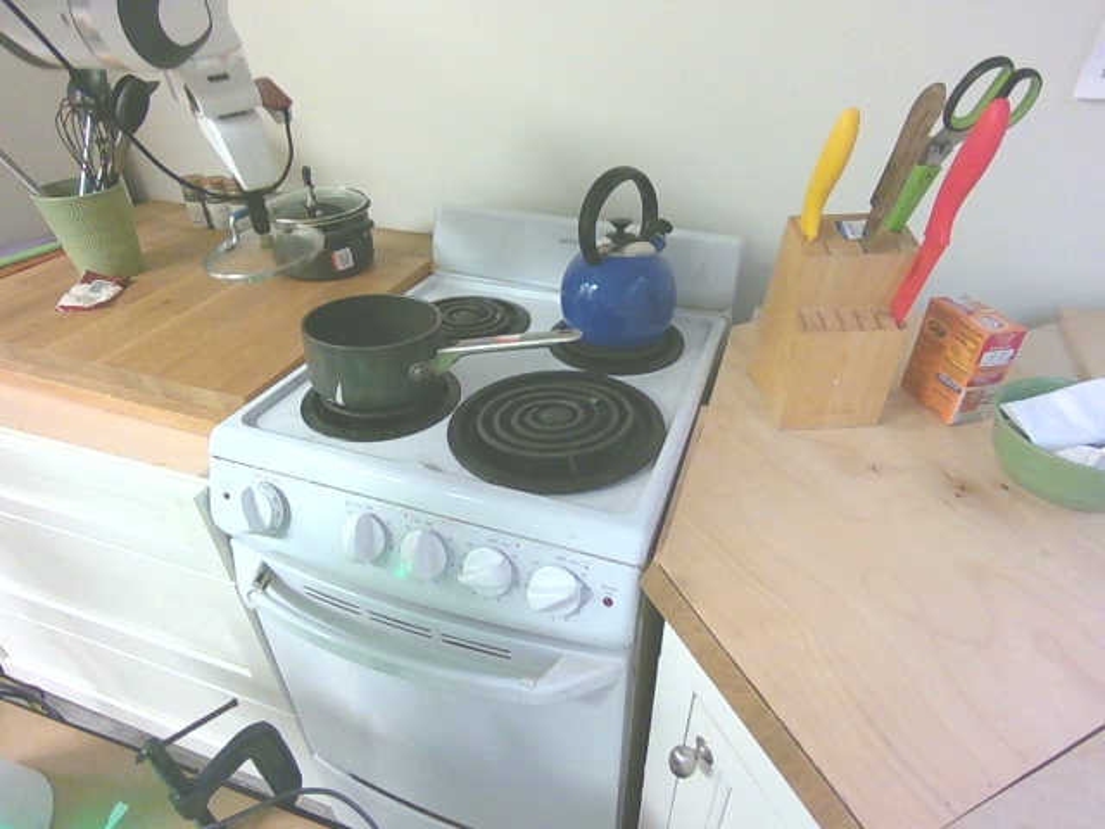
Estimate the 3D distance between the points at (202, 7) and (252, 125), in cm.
10.9
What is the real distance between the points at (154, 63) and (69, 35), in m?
0.068
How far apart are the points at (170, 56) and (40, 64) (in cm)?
13.8
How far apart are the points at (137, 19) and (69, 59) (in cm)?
9.8
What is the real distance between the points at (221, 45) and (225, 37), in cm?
1.0
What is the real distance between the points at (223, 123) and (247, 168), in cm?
4.8
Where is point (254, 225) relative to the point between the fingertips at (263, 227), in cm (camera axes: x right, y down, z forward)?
-0.4, 0.2, -1.6
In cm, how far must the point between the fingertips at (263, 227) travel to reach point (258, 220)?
1.9
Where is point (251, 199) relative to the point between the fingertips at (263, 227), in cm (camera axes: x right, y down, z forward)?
0.4, -2.2, -4.3
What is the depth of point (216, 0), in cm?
67.7
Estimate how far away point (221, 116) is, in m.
0.700
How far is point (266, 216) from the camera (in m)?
0.855
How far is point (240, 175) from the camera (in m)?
0.725
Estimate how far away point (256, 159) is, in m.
0.725
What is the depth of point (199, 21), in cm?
63.9
